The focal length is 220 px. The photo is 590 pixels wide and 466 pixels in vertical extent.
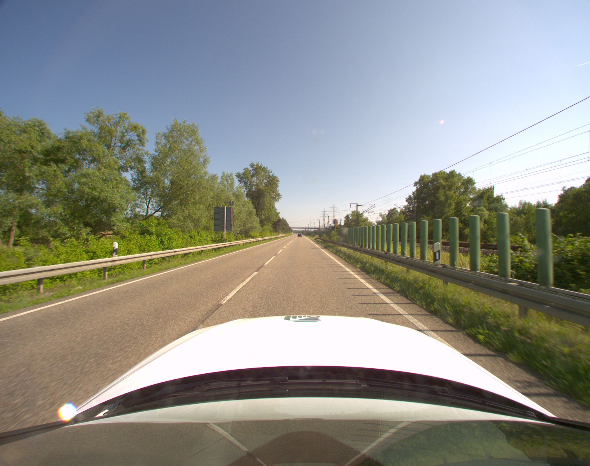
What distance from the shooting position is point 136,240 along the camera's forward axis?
12489 millimetres

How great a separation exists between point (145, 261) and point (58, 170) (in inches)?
344

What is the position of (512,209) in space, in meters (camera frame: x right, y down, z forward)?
(47.68, -4.93, 49.30)

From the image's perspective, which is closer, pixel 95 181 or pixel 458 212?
pixel 95 181

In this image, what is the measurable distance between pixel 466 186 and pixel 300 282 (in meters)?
89.8

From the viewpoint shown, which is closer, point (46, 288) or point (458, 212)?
point (46, 288)

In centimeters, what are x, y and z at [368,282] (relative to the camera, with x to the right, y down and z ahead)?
(211, 153, 674)

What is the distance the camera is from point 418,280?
6426mm

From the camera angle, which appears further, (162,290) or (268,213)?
(268,213)

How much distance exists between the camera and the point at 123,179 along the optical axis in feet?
51.3

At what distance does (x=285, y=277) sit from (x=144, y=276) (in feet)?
17.6

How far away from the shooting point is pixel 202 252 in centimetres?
1605

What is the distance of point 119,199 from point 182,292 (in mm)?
12991

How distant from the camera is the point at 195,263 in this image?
1166cm

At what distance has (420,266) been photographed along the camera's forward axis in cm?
634

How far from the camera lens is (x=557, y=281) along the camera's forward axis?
5105mm

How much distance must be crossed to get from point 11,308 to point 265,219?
60023mm

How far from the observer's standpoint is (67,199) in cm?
1609

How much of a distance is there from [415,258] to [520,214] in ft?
215

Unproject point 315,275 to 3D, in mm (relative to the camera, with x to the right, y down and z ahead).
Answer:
(584, 1547, 7855)

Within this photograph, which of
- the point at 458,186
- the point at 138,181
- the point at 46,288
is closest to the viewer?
the point at 46,288

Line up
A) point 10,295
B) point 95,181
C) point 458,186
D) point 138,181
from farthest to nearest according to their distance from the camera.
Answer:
point 458,186, point 138,181, point 95,181, point 10,295

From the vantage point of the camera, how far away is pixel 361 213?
49.3 meters
